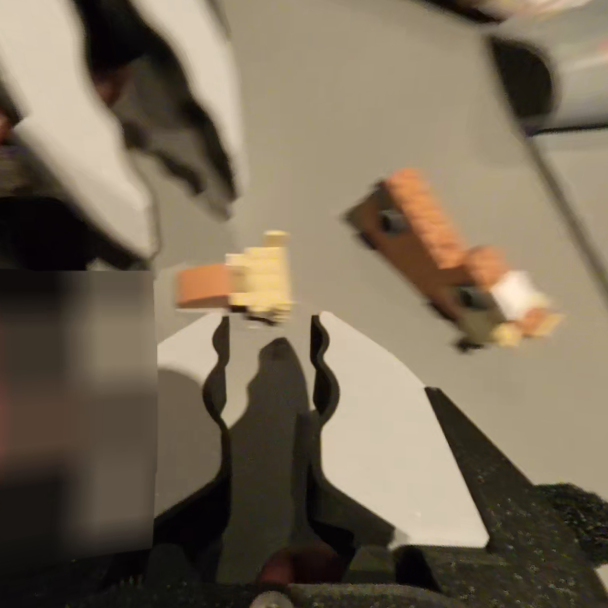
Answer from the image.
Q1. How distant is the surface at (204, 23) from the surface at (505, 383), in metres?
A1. 0.201

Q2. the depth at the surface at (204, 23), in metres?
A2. 0.158

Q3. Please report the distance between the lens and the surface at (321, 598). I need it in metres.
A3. 0.048

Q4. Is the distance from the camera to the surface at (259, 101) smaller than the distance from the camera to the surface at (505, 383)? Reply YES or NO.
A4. NO

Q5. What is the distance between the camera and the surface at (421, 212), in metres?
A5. 0.185

